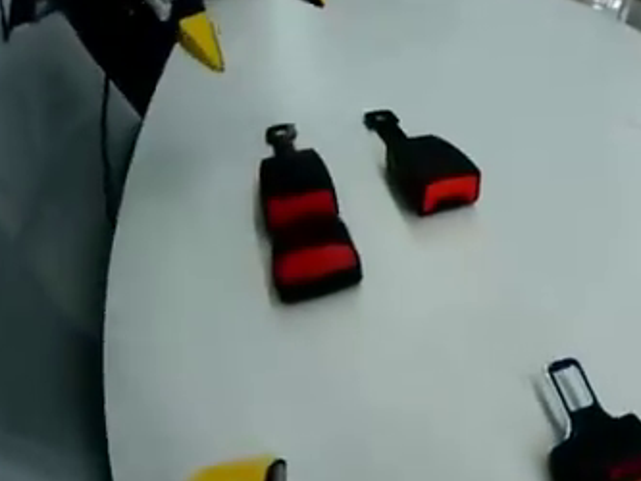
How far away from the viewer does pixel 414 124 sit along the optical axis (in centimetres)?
36.7

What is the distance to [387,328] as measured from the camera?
0.706 feet

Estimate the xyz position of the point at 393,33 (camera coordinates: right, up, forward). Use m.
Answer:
(0.094, 0.334, 0.589)

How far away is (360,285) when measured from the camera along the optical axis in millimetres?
238

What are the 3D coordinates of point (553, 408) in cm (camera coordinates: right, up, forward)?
(11.3, -8.5, 16.6)

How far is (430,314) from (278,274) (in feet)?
0.287

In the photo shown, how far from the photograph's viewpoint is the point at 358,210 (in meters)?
0.286

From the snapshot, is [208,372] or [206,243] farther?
[206,243]

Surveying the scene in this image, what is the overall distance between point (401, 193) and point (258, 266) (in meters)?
0.116

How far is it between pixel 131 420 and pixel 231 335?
0.255 feet

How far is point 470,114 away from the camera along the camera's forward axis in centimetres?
37.8

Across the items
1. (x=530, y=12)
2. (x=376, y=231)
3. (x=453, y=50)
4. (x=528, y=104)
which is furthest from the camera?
(x=530, y=12)

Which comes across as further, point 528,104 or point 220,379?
point 528,104

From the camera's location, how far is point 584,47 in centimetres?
59.3

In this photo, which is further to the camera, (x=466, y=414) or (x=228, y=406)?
(x=228, y=406)

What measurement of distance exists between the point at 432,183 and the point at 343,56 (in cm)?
32.9

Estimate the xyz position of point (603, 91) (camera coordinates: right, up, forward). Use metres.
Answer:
(0.369, 0.224, 0.437)

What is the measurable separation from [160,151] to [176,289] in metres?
0.188

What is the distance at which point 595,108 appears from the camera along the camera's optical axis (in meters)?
0.396

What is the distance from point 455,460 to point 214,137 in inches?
13.56

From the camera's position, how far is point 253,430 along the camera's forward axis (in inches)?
7.23

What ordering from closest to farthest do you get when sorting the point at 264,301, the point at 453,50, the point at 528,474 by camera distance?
the point at 528,474 < the point at 264,301 < the point at 453,50

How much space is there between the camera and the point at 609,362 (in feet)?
0.580
